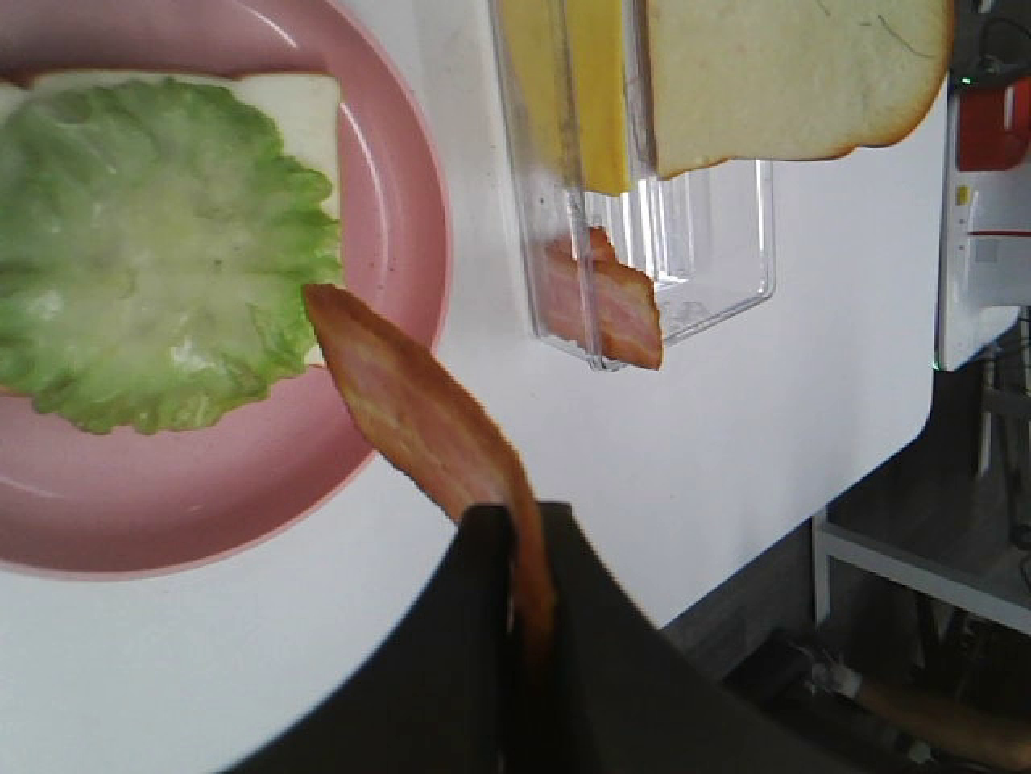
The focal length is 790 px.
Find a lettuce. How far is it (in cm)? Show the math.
Pixel: (166, 234)
Opposite edges: (170, 78), (170, 428)
Apparent size = 428 - 78 = 350 px
True size: about 11.3 cm
Distance = focal length * true size / apparent size = 790 * 11.3 / 350 = 25.5 cm
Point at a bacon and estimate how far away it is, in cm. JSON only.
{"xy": [624, 291], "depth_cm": 33.0}
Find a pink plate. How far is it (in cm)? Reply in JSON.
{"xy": [123, 500], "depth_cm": 27.8}
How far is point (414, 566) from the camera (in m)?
0.376
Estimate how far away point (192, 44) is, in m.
0.270
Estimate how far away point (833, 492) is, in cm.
62.3
